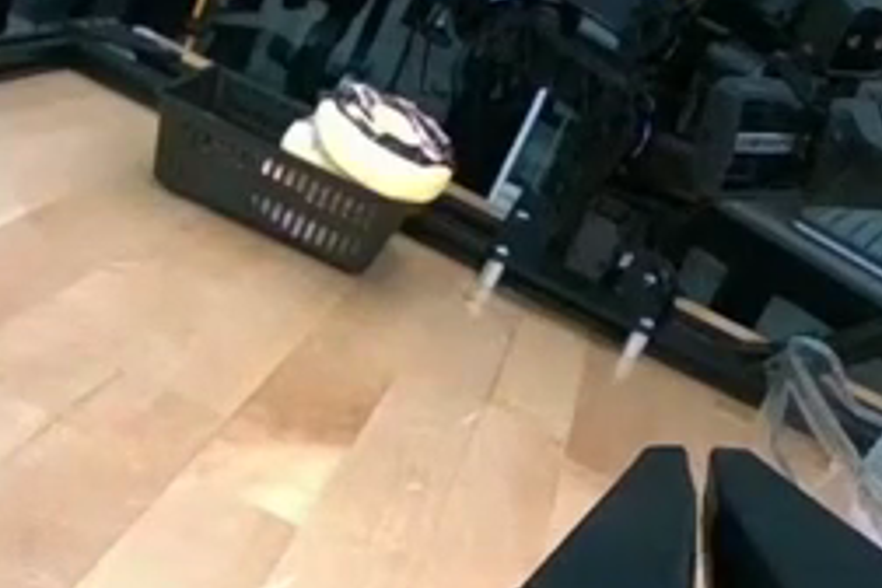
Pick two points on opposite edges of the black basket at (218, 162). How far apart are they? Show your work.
True size ≈ 14.5 cm
Edges: (162, 113), (397, 222)
Size in pixels = √((397 − 162)² + (222 − 113)²) = 259 px
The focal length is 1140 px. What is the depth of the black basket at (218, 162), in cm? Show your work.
Distance = focal length × true size / size in pixels = 1140 × 14.5 / 259 = 63.8 cm
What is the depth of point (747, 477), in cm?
9.6
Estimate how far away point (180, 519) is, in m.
0.389
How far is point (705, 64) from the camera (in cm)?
68.9
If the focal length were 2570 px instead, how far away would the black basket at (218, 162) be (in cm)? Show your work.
Distance = focal length × true size / size in pixels = 2570 × 14.5 / 259 = 143.9 cm
